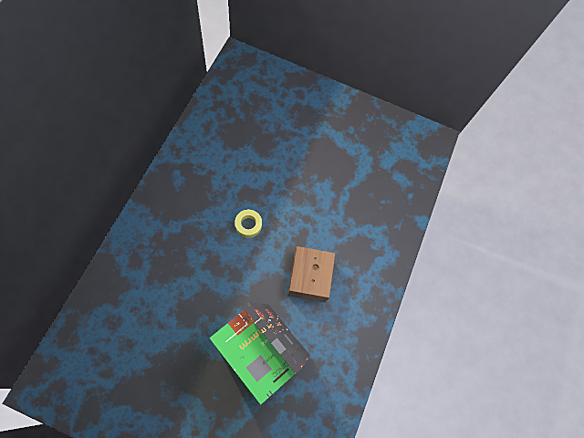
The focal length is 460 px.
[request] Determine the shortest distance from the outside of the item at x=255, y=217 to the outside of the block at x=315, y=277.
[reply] 8.8 cm
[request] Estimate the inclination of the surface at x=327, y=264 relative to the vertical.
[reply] 90°
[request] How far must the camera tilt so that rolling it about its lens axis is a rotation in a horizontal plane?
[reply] 21°
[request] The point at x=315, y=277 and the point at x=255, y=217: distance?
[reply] 18.6 cm
